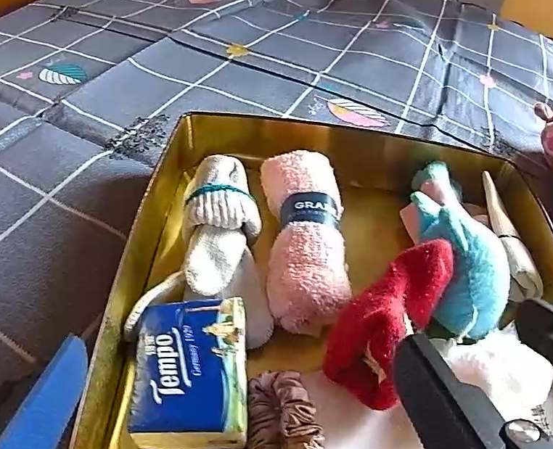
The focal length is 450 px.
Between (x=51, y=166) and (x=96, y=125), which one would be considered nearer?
(x=51, y=166)

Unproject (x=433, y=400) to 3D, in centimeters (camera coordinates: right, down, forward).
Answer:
(3.6, 4.0, 9.2)

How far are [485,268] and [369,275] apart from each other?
0.087 m

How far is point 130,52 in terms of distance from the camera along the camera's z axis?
0.482 metres

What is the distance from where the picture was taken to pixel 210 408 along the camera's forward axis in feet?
0.591

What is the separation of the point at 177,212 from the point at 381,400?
0.605ft

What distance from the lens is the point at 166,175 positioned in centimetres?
28.2

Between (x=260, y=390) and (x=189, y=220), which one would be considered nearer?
(x=260, y=390)

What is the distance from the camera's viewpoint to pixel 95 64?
0.455 metres

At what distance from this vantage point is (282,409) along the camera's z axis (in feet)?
0.627

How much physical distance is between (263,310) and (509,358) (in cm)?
13.3

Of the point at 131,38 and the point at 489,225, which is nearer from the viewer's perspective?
the point at 489,225

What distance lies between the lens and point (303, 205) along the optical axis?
270mm

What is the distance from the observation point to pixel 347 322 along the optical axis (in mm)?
203

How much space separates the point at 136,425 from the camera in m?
0.175

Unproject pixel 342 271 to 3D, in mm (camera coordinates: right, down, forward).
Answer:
(38, 27, 249)

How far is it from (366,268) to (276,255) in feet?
0.262
